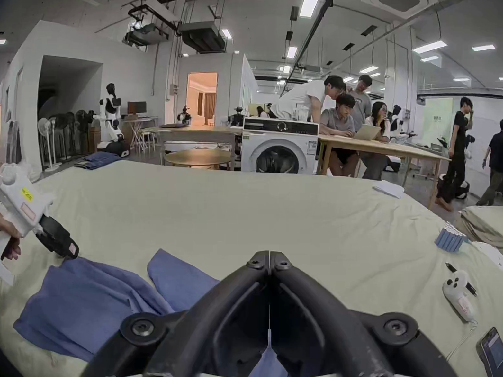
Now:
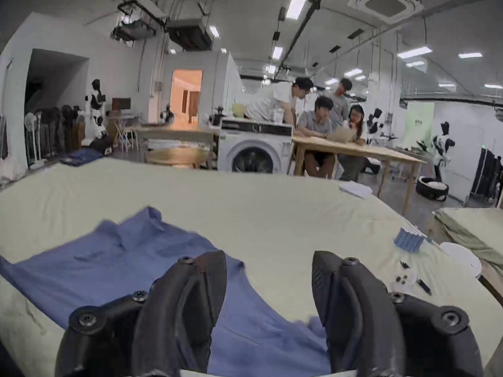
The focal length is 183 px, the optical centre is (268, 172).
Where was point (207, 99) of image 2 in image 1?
[223, 100]
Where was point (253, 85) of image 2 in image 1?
[268, 86]
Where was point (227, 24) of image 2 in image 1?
[239, 26]
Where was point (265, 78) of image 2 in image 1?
[279, 78]
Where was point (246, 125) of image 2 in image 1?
[271, 124]
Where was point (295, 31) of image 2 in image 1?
[308, 30]
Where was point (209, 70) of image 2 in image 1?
[224, 71]
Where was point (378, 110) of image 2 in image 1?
[397, 107]
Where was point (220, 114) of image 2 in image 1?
[239, 114]
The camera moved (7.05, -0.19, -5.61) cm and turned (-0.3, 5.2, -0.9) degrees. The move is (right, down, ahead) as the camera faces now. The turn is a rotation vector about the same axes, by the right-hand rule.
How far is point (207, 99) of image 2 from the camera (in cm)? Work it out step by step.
In image 1: (223, 100)
Lens distortion: too large to triangulate
Depth: about 570.4 cm
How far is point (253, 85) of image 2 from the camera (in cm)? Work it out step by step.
In image 1: (268, 86)
Lens distortion: too large to triangulate
Depth: about 834.5 cm
